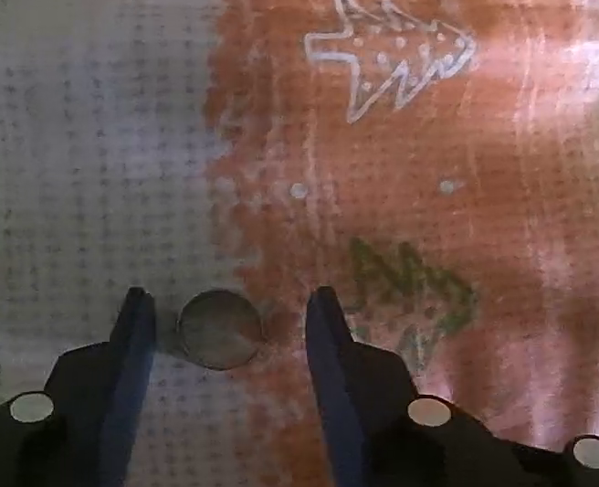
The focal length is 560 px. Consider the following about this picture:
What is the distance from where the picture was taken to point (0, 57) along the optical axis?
10.7cm

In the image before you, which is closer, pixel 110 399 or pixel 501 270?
pixel 110 399

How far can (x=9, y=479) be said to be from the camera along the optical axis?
0.06m

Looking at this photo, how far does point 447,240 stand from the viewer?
140mm

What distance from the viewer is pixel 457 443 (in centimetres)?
7.8

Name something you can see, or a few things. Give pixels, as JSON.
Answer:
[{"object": "thin round metal ring", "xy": [216, 330]}]

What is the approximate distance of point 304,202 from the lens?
0.13 metres

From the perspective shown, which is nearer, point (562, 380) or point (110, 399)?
point (110, 399)

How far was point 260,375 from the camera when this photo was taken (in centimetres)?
12.6

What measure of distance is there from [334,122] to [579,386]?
10.3 cm

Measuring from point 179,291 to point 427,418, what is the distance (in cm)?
6.5

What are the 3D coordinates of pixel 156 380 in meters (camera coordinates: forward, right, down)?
(0.121, -0.031, 0.031)

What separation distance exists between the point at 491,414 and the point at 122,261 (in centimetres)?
10.2

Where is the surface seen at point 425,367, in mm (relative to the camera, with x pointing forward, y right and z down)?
(136, 32, 31)

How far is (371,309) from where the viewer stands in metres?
0.13

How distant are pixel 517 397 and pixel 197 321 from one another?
0.09 meters

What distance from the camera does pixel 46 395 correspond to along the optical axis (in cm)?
7.9

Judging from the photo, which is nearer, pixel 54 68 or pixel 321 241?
pixel 54 68
